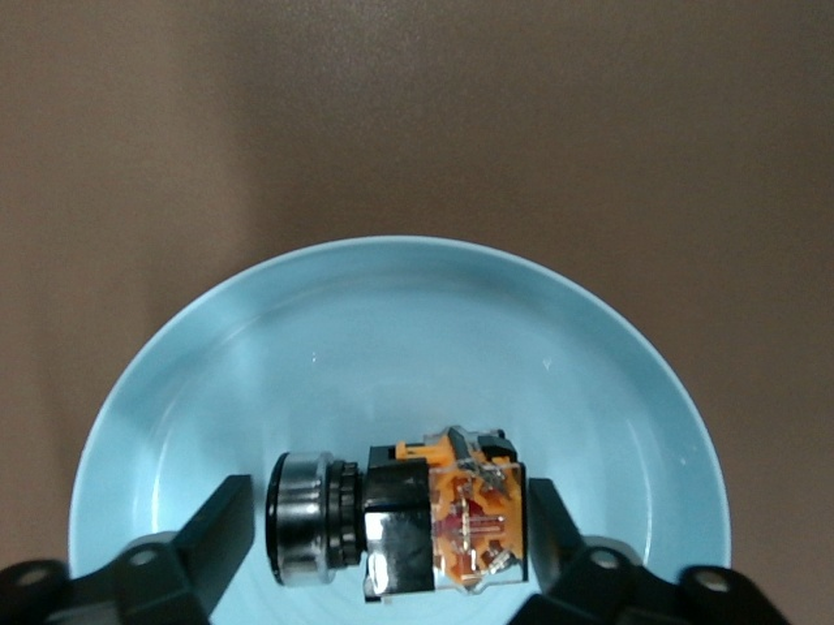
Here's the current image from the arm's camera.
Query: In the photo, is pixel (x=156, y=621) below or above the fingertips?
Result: Below.
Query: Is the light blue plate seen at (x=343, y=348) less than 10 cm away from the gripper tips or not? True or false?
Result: True.
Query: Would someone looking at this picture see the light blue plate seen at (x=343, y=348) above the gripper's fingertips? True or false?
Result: True.
